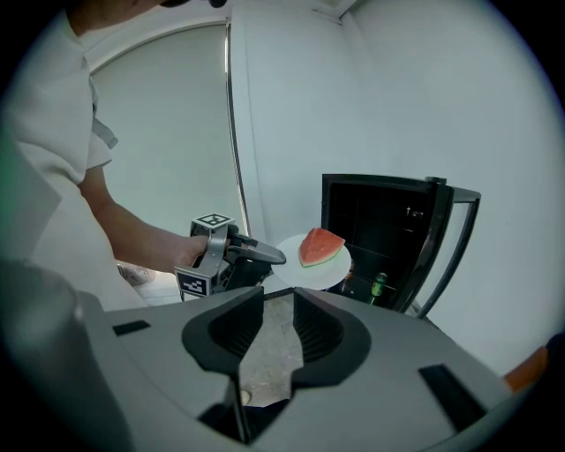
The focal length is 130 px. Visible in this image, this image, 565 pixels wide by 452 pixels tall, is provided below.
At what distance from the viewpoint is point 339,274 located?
220 millimetres

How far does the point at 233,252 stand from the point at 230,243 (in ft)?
0.07

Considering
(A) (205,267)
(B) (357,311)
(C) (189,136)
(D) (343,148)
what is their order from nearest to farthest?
(B) (357,311), (A) (205,267), (C) (189,136), (D) (343,148)

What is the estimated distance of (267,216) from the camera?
2.886 ft

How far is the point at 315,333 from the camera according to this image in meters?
0.07

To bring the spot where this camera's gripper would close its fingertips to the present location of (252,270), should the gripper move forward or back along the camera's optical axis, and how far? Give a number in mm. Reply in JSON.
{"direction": "forward", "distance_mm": 131}

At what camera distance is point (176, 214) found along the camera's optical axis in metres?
0.79

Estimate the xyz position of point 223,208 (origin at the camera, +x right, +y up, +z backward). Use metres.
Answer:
(-0.404, 0.107, -0.864)

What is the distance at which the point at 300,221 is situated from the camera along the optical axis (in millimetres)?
959

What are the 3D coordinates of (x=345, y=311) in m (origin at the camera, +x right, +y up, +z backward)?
(0.036, -0.050, -0.065)

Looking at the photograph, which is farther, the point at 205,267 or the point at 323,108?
the point at 323,108

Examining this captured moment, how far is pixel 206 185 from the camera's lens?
78.7cm

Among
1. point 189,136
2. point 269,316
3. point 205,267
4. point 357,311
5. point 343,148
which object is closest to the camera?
point 357,311

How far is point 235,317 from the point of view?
0.07m

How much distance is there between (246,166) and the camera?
0.73 m

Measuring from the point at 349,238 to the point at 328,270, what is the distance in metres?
0.58

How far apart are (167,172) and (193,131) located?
0.33 meters

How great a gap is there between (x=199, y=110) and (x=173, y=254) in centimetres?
100.6

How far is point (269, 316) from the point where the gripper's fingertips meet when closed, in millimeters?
1186

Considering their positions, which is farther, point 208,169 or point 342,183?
point 208,169

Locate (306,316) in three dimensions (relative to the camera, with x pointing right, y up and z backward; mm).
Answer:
(18, -68, -86)

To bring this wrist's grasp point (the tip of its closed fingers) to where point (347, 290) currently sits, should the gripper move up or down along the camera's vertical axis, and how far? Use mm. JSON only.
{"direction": "down", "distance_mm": 385}

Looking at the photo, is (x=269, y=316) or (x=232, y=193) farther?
(x=269, y=316)

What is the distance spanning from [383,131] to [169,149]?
5.205ft

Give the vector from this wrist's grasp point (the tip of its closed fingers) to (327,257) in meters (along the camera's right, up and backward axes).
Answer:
(0.091, -0.009, -0.132)

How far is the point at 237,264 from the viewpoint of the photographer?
22.4cm

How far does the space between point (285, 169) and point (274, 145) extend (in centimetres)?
16.7
